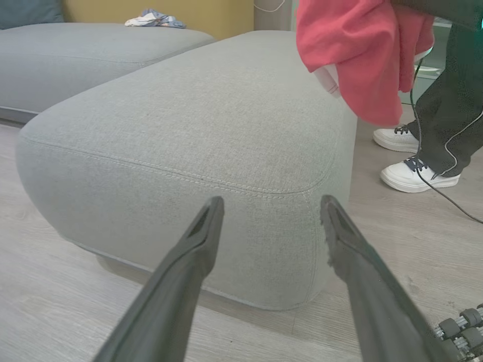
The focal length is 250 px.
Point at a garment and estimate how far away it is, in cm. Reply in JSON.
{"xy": [364, 35], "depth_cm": 18.6}
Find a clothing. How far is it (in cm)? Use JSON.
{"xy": [152, 18], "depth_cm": 104.0}
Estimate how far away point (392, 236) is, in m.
0.67
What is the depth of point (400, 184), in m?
0.81
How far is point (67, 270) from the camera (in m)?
0.55
